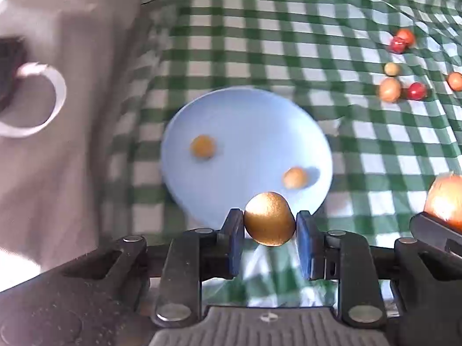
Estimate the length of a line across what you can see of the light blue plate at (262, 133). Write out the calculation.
Actual span ≈ 20.2 cm
Edges: (161, 168), (327, 141)
Span in the image = √((327 - 161)² + (168 - 141)²) = 168 px
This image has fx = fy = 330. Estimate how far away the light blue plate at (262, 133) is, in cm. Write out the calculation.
Depth = focal length × actual span / span in the image = 330 × 20.2 / 168 = 39.7 cm
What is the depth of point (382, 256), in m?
0.092
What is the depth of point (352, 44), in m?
0.571
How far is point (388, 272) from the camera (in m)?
0.089
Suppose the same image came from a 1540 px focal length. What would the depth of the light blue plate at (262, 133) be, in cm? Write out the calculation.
Depth = focal length × actual span / span in the image = 1540 × 20.2 / 168 = 185.2 cm
